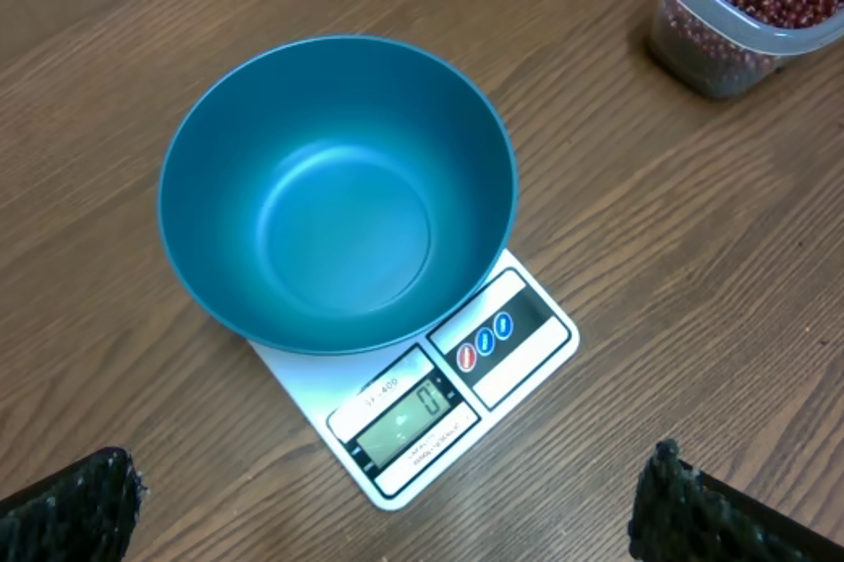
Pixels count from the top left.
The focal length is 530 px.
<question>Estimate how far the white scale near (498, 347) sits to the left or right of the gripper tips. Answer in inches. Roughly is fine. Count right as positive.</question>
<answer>2</answer>
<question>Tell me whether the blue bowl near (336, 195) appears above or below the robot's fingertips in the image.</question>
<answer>Above</answer>
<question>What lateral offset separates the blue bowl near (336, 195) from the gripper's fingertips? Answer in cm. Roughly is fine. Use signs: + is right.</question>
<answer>-3</answer>
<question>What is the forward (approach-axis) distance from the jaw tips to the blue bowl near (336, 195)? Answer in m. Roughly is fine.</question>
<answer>0.23</answer>
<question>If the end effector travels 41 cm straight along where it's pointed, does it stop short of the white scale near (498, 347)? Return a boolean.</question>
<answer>False</answer>
